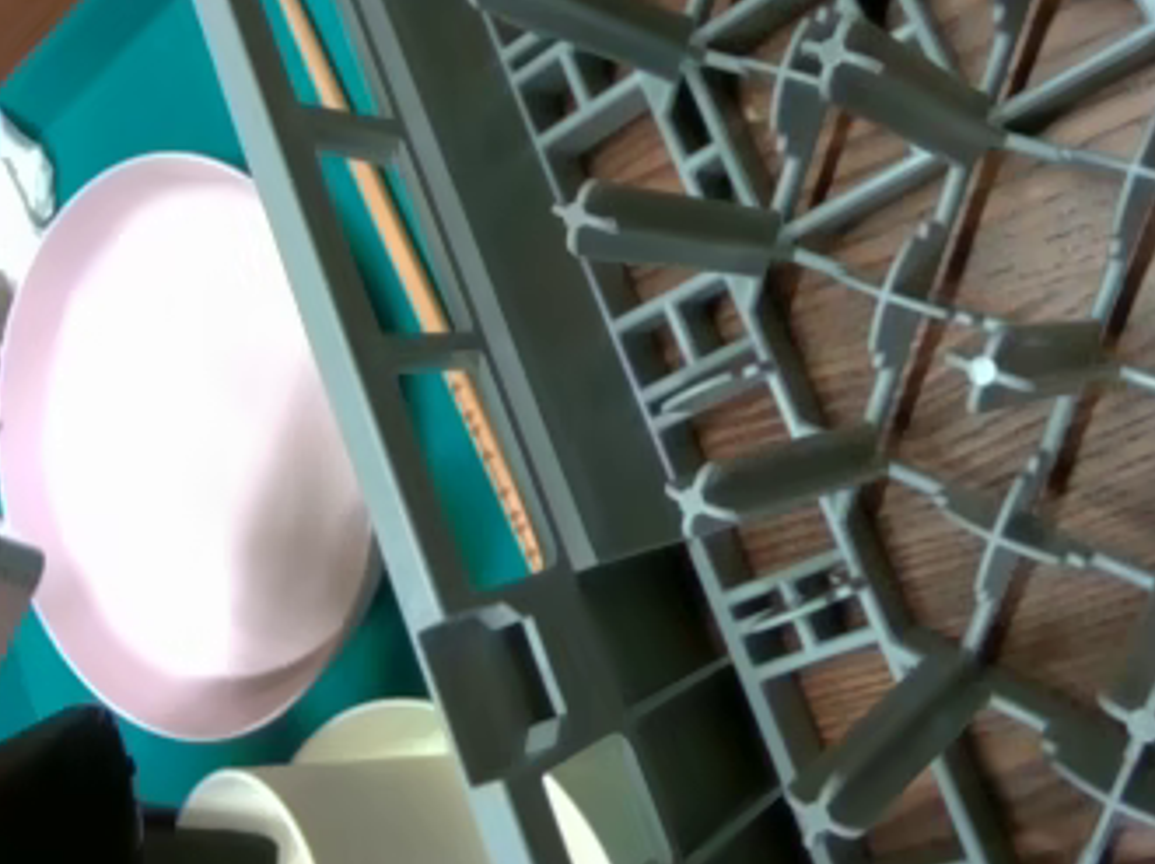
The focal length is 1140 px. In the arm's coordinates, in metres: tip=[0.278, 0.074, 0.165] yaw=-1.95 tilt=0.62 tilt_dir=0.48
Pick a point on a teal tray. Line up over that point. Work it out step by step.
Teal tray: at (113, 92)
Spot straight below the gripper: (1043, 499)
Gap right in the picture ≈ -0.324 m
Gap up in the picture ≈ 0.115 m
Picture right, in the arm's axes = (cos(yaw), sin(yaw)) = (cos(-1.95), sin(-1.95)) = (-0.370, -0.929)
Picture up, in the arm's axes = (-sin(yaw), cos(yaw)) = (0.929, -0.370)
Move = gap right × picture right + gap up × picture up = -0.324 × (-0.370, -0.929) + 0.115 × (0.929, -0.370) = (0.227, 0.258) m
Target = tip + move = (0.278, 0.074) + (0.227, 0.258) = (0.505, 0.332) m
Length of the move = √(0.227² + 0.258²) = 0.344 m
Lined up before moving (within 0.02 m)? 0.344 ≥ 0.02, so no
